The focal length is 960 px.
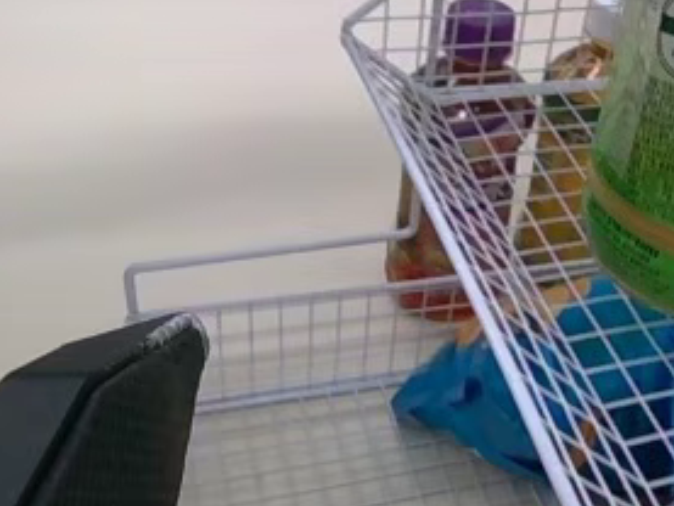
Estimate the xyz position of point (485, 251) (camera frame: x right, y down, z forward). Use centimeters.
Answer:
(3.9, 0.0, 24.5)

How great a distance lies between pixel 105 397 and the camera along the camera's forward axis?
77 mm

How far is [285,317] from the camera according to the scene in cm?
47.9

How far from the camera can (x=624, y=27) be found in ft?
0.696

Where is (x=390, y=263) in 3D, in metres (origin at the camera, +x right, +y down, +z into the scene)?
(0.028, 0.006, 0.483)

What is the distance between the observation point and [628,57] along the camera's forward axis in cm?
21.1

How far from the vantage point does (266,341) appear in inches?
18.34

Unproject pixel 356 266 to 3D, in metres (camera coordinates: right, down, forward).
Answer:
(0.011, 0.007, 0.509)

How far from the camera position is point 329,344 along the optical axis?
0.466 metres

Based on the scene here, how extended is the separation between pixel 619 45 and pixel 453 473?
9.52 inches

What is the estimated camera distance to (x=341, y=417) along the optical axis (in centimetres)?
43.4

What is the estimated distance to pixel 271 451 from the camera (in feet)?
1.379

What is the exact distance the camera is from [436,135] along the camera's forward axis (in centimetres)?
30.3
